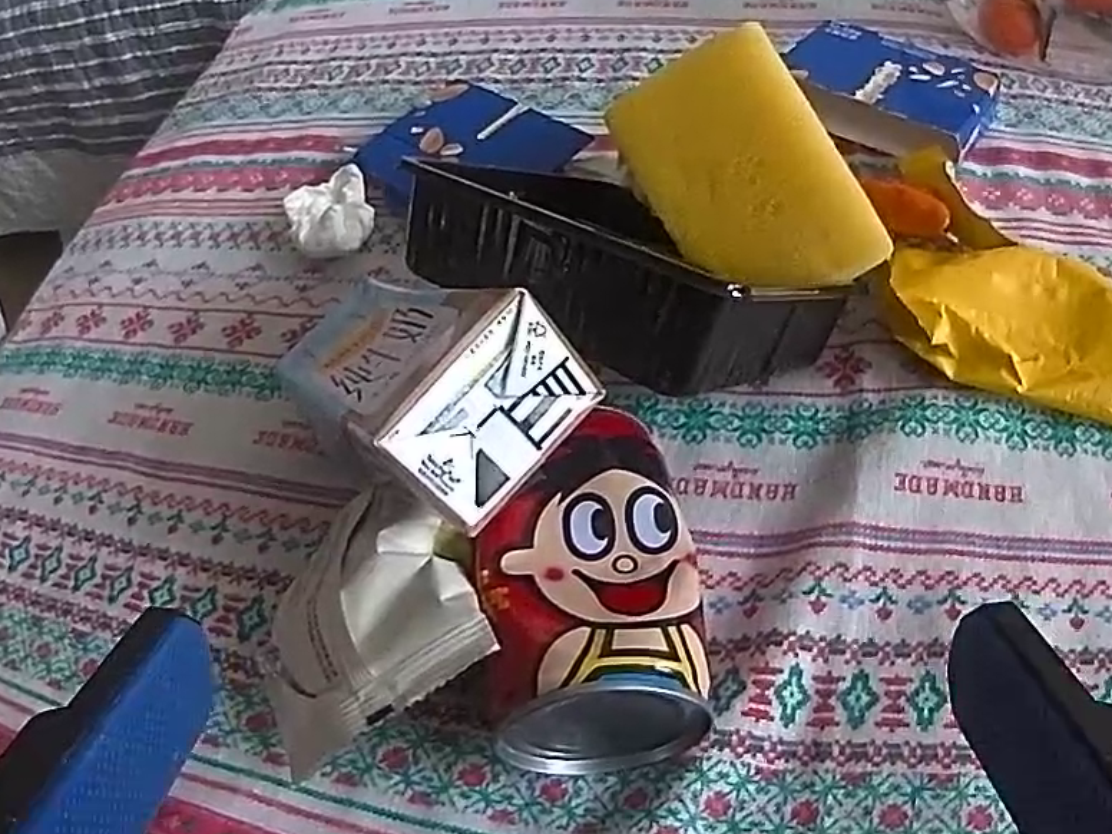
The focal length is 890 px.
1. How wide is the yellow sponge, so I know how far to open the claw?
5.8 cm.
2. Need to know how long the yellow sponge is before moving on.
8.1 cm.
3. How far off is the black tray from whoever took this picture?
21.5 cm.
